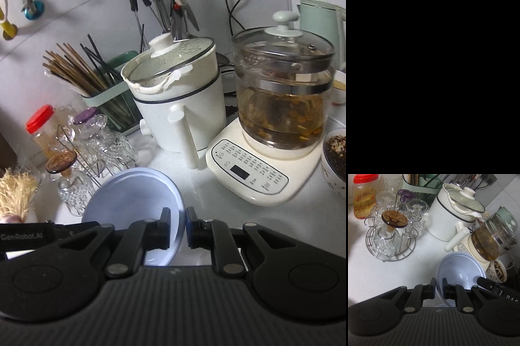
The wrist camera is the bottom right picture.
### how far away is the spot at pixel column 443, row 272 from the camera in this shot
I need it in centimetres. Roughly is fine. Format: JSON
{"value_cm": 19}

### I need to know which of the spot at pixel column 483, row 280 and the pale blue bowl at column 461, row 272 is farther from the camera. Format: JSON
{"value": "pale blue bowl at column 461, row 272"}

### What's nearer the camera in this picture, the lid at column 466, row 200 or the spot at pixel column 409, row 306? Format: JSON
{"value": "spot at pixel column 409, row 306"}

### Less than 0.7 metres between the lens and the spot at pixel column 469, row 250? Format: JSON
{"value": true}

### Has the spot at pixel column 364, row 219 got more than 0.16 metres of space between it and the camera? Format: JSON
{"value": true}

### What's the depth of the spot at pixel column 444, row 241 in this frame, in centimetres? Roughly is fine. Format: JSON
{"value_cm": 40}

